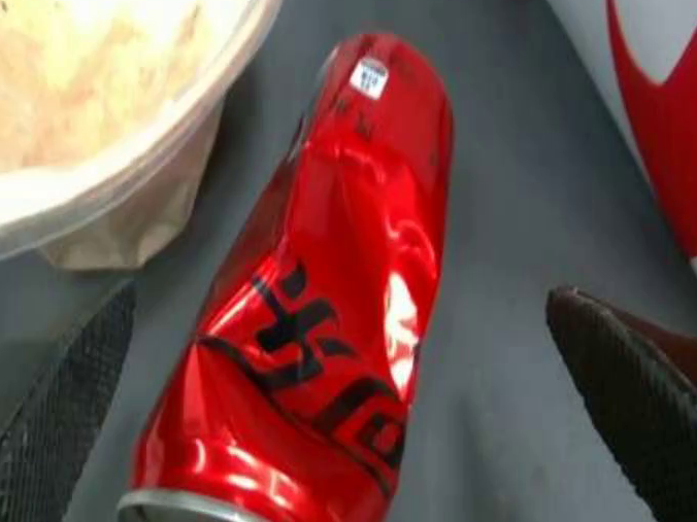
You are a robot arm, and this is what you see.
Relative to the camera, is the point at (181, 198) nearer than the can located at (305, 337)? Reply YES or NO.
NO
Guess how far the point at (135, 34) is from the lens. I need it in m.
0.246 meters.
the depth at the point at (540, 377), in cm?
Around 16.5 centimeters.
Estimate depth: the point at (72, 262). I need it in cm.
Close to 19.3 centimeters.
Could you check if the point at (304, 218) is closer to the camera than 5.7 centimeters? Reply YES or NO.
NO
